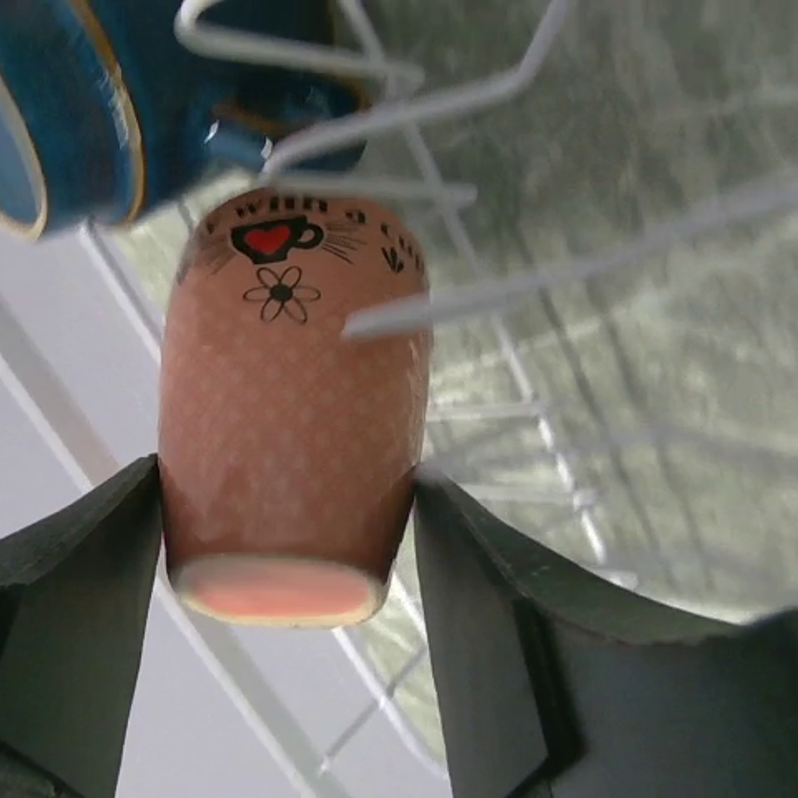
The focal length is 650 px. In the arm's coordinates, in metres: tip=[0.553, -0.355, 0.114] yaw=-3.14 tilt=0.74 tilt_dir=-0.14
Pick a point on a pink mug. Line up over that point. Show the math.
Pink mug: pixel (296, 424)
Going straight down, the gripper lands at: (505, 303)
Error right in the image ~ 0.009 m, after correcting for the viewing angle (in raw pixels, the point is left of the landing spot)
Error up in the image ~ 0.032 m, after correcting for the viewing angle (in raw pixels, the point is below the landing spot)
Image right, in the arm's axes = (cos(yaw), sin(yaw)) = (cos(-3.14), sin(-3.14)) = (-1.000, -0.002)
Image up, in the arm's axes = (-sin(yaw), cos(yaw)) = (0.002, -1.000)
Move = error right * image right + error up * image up = 0.009 * (-1.000, -0.002) + 0.032 * (0.002, -1.000) = (-0.009, -0.032) m
New position = tip + move = (0.553, -0.355) + (-0.009, -0.032) = (0.544, -0.387) m
Distance to move = sqrt((-0.009)**2 + (-0.032)**2) = 0.033 m
Lined up to begin with (within 0.02 m)? 0.033 >= 0.02, so no
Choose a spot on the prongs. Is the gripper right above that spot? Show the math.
Prongs: pixel (305, 55)
Going straight down, the gripper lands at: (505, 303)
Error right in the image ~ -0.045 m
Error up in the image ~ 0.069 m
Image right, in the arm's axes = (cos(yaw), sin(yaw)) = (cos(-3.14), sin(-3.14)) = (-1.000, -0.002)
Image up, in the arm's axes = (-sin(yaw), cos(yaw)) = (0.002, -1.000)
Move = error right * image right + error up * image up = -0.045 * (-1.000, -0.002) + 0.069 * (0.002, -1.000) = (0.045, -0.069) m
New position = tip + move = (0.553, -0.355) + (0.045, -0.069) = (0.598, -0.424) m
Distance to move = sqrt(0.045**2 + (-0.069)**2) = 0.082 m
Lined up (within 0.02 m)? 0.082 >= 0.02, so no
